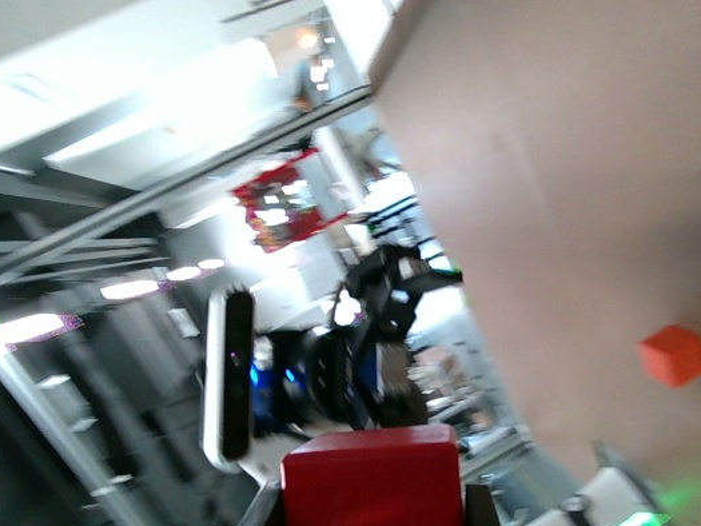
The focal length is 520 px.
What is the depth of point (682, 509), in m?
0.862
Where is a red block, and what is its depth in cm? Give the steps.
Location: (674, 357)
Endpoints: (660, 332), (689, 381)
Apparent size = sqrt((689 - 660)**2 + (381 - 332)**2) = 57 px
Real size ~ 6.4 cm
Depth = focal length * real size / apparent size = 520 * 6.4 / 57 = 58.4 cm
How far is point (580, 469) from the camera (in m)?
1.318
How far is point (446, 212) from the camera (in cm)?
128.3
